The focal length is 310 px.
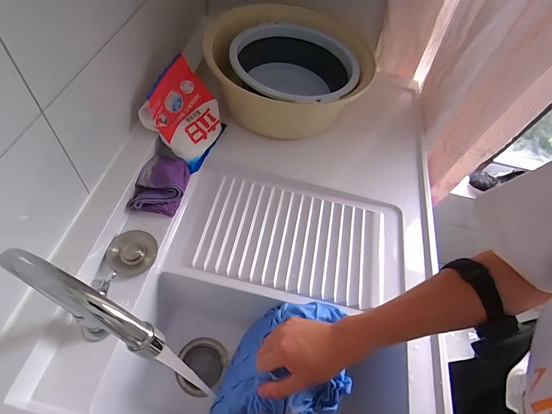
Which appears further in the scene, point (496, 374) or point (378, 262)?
point (378, 262)

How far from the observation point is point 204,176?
0.65 meters

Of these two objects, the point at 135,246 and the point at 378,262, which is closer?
the point at 135,246

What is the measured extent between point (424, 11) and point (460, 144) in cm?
33.3

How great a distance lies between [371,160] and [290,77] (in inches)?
16.65

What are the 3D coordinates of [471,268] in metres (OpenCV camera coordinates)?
(0.234, 0.075, 0.406)

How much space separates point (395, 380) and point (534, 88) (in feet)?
2.24

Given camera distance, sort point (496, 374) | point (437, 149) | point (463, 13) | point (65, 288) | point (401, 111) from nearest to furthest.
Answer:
point (65, 288) < point (496, 374) < point (463, 13) < point (437, 149) < point (401, 111)

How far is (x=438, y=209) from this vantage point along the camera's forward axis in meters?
1.36

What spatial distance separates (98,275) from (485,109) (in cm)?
87.8

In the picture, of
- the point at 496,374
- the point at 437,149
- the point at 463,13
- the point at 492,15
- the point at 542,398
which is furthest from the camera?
the point at 437,149

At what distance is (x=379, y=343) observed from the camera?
1.333 feet

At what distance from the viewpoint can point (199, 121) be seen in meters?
0.65

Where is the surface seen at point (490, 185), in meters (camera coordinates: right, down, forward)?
(0.753, -0.077, 1.192)

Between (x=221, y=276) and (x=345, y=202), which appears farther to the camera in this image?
(x=345, y=202)

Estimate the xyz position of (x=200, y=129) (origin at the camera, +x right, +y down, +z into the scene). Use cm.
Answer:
(-16.1, -16.4, 64.8)

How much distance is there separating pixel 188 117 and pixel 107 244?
0.30 meters

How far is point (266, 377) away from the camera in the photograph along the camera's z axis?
40.5 cm

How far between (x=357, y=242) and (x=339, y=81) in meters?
0.42

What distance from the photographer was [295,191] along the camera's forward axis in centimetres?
67.6

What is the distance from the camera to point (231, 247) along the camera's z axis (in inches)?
23.09

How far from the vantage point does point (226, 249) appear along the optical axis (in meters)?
0.58

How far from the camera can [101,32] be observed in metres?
1.12
